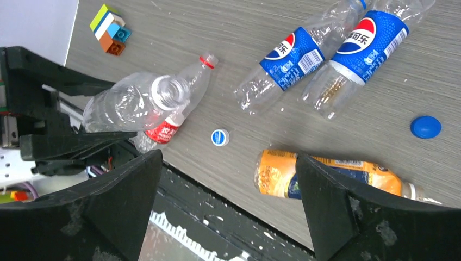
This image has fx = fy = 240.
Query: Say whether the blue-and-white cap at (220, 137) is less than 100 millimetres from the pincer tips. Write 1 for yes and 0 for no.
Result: 0
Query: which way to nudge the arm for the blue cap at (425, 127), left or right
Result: Easy: right.
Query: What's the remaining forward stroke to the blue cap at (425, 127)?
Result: Roughly 114 millimetres ahead of the tips.
